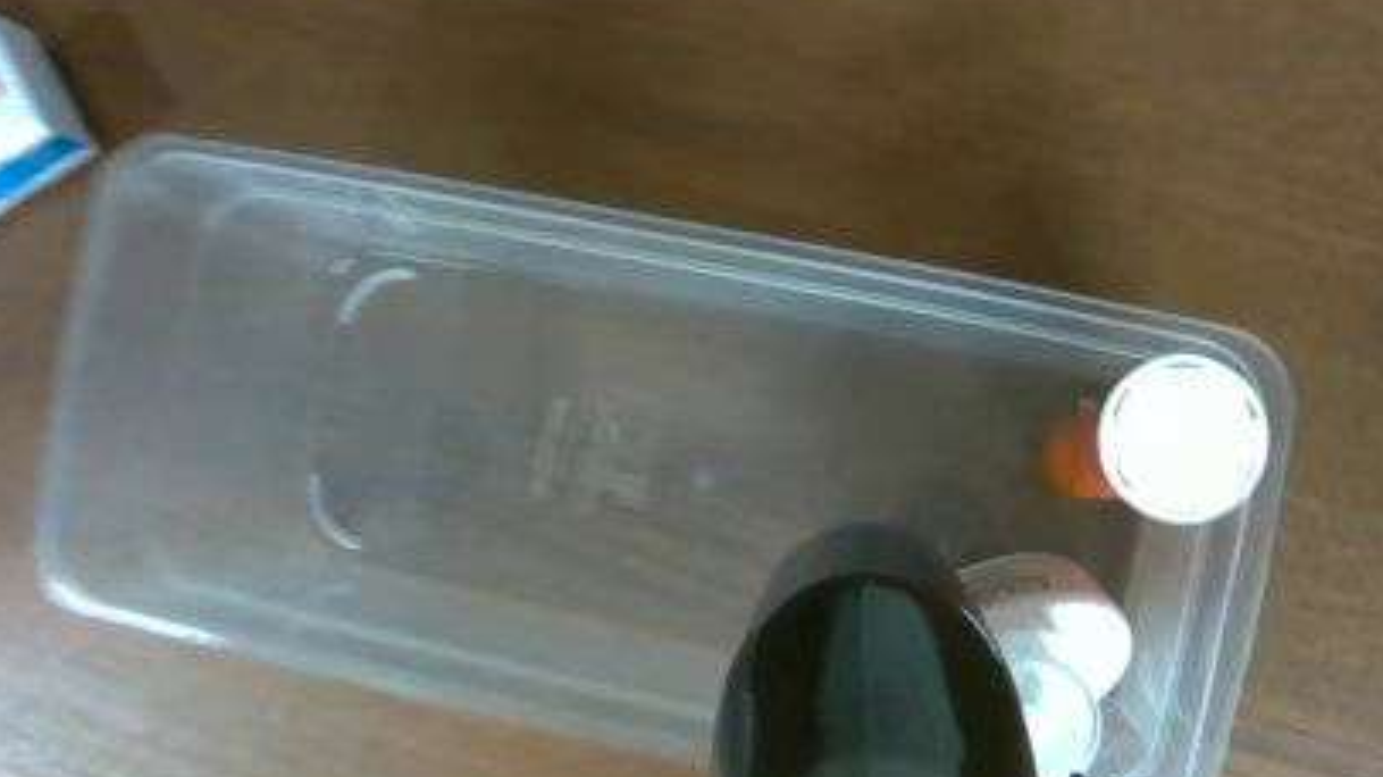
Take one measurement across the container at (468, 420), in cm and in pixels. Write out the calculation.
Physical size ≈ 36.8 cm
Edges: (58, 379), (1259, 595)
Apparent size = √((1259 - 58)² + (595 - 379)²) = 1220 px
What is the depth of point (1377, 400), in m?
0.364
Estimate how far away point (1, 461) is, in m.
0.410
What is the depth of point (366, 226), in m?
0.365
